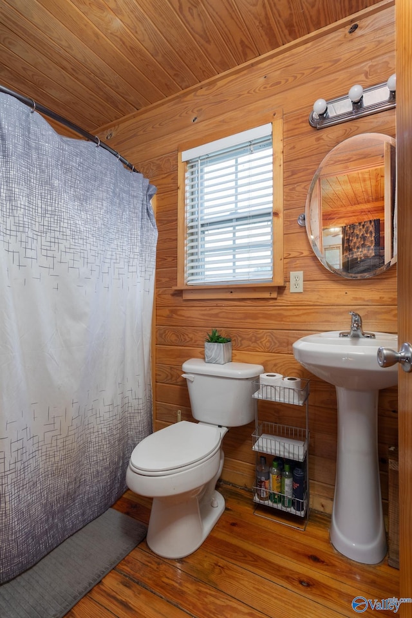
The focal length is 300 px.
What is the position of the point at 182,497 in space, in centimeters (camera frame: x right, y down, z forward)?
(-9, 76, 123)

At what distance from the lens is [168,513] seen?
1.28 m

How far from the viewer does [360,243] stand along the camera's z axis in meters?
1.42

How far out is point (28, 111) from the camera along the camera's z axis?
4.08 feet

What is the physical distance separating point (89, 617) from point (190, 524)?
449mm

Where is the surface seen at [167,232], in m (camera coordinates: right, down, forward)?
(-0.26, -0.51, 2.03)

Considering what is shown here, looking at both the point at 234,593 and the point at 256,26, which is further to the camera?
the point at 256,26

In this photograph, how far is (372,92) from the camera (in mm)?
1388

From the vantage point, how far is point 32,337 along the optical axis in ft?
4.15

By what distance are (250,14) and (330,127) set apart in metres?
0.64

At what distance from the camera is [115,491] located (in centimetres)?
163

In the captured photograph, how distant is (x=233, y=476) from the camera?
1.75 m

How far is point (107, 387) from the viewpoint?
160cm

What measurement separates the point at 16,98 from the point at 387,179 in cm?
160

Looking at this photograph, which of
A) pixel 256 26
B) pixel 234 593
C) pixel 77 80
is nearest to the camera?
pixel 234 593

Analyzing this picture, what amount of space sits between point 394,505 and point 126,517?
1.22 meters

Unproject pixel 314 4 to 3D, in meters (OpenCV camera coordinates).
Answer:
(0.49, -1.38, 1.38)

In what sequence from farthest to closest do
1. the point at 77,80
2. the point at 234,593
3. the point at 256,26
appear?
1. the point at 77,80
2. the point at 256,26
3. the point at 234,593

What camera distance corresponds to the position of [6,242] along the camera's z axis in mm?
1175

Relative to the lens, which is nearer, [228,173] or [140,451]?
[140,451]

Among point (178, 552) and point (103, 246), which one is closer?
point (178, 552)

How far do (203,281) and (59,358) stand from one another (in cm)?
91

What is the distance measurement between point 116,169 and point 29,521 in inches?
67.2
